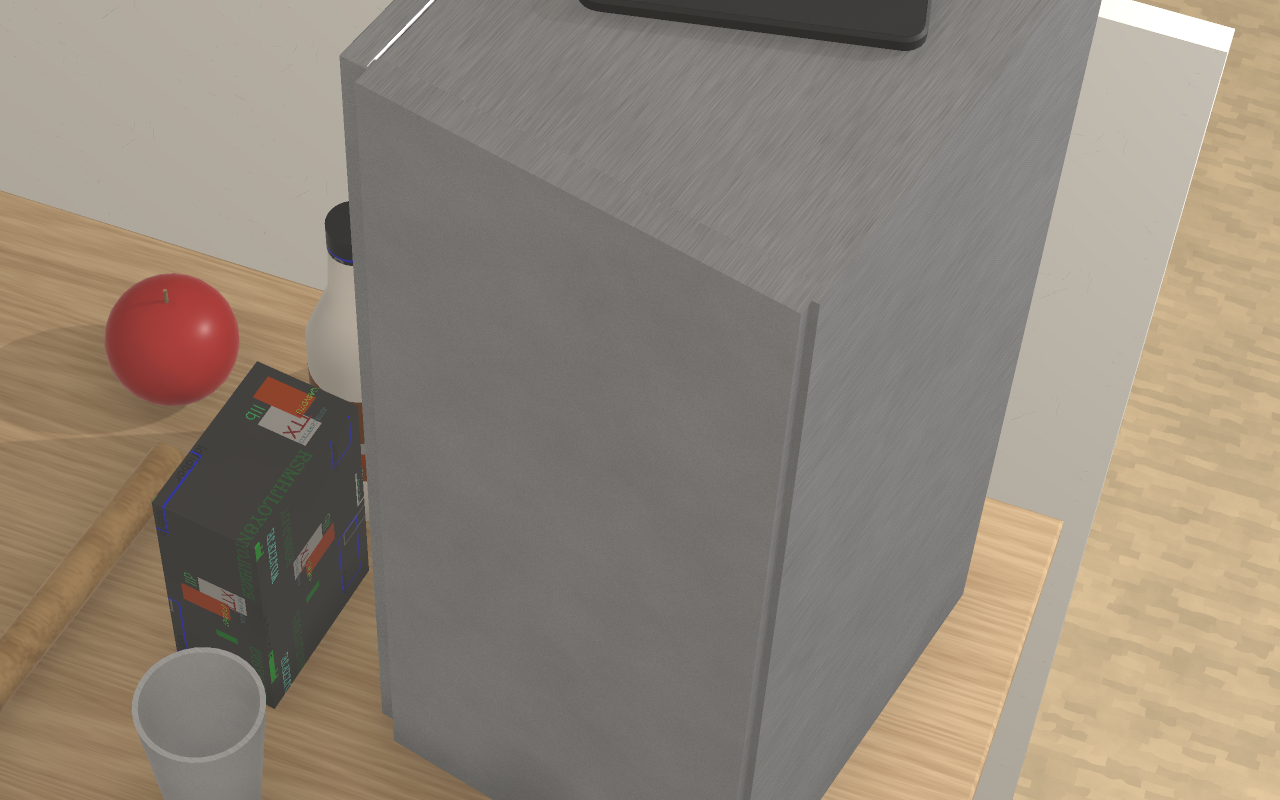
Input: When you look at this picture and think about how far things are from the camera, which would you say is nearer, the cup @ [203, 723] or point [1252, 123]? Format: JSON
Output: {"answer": "cup @ [203, 723]"}
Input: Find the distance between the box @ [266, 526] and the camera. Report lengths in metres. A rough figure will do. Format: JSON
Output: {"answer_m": 1.5}
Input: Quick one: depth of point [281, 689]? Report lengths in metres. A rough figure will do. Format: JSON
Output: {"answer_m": 1.6}
